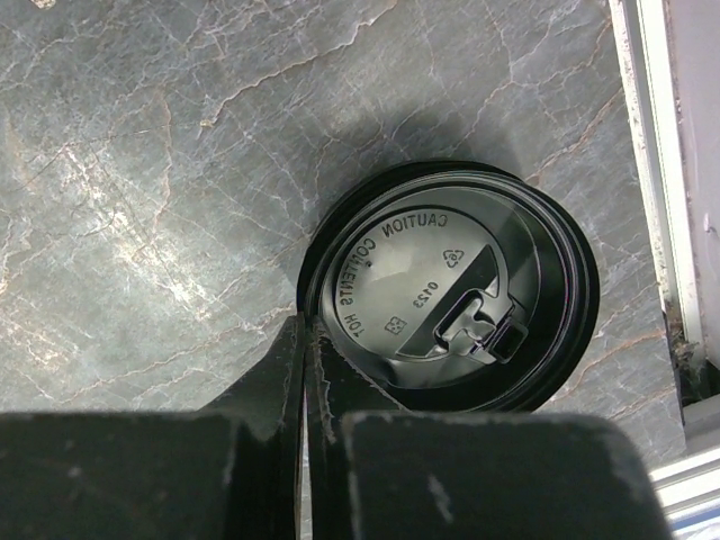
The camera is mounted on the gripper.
**Question:** lateral delta fingertips to the black plastic lid at (449, 287)
**Answer:** 0.048 metres to the right

**Question:** Camera distance of the black plastic lid at (449, 287)?
**Answer:** 0.161 metres

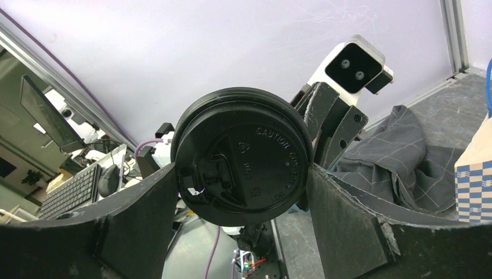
**Question:** lateral delta fingertips to the lid at (249, 145)
**Answer:** 0.004 metres to the right

**Question:** Camera distance of the lid at (249, 145)?
**Answer:** 0.140 metres

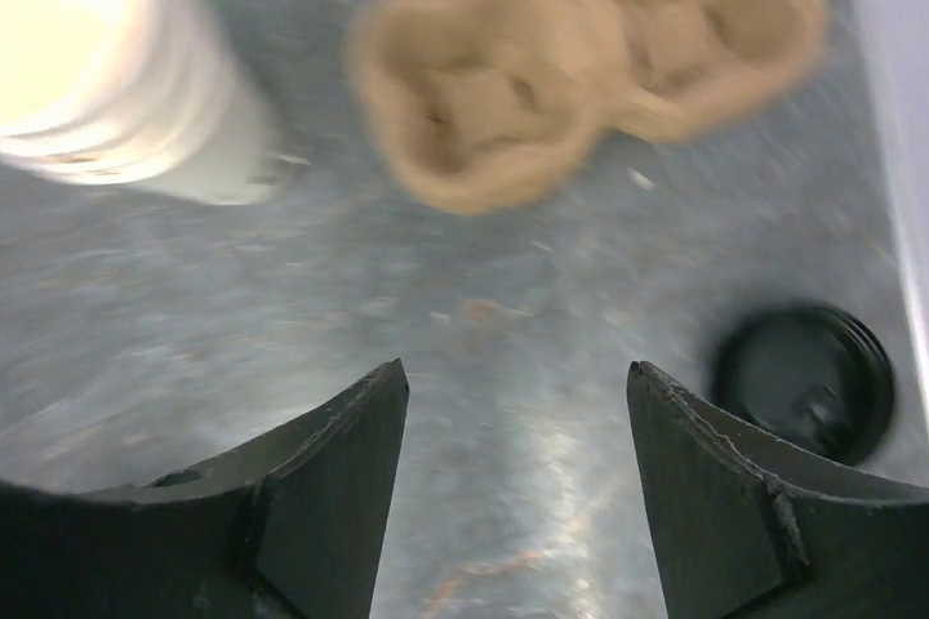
**Question:** lateral delta fingertips to the brown pulp carrier at (558, 90)
**Answer:** 0.019 metres to the right

**Question:** Camera distance of the black lid at (803, 383)?
**Answer:** 0.304 metres

